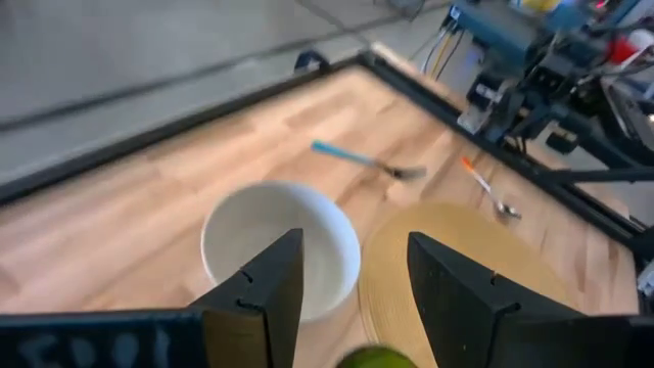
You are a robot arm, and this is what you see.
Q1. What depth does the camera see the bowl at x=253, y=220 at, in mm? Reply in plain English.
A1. Seen from the camera, the bowl at x=253, y=220 lies at a depth of 401 millimeters.

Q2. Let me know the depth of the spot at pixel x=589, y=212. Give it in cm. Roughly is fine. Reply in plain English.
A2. From the lens, the spot at pixel x=589, y=212 is about 67 centimeters away.

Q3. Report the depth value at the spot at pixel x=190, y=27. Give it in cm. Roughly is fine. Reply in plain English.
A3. The distance from the camera to the spot at pixel x=190, y=27 is 241 centimeters.

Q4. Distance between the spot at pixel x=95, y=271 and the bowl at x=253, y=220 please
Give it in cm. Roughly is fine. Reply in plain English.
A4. The spot at pixel x=95, y=271 and the bowl at x=253, y=220 are 17 centimeters apart.

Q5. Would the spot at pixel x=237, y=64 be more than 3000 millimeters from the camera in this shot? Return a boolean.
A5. false

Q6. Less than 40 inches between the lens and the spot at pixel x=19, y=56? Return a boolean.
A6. false

